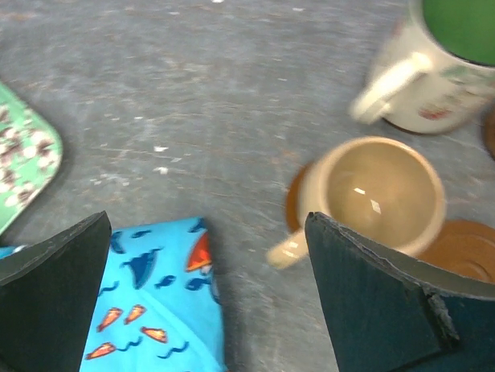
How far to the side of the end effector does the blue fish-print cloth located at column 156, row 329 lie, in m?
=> 0.042 m to the left
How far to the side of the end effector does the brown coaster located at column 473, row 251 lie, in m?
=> 0.235 m to the right
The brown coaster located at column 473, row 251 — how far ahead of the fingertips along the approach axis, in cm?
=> ~6.2 cm
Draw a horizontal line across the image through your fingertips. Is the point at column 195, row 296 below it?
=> yes
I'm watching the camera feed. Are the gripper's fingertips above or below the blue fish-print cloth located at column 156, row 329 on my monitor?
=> above
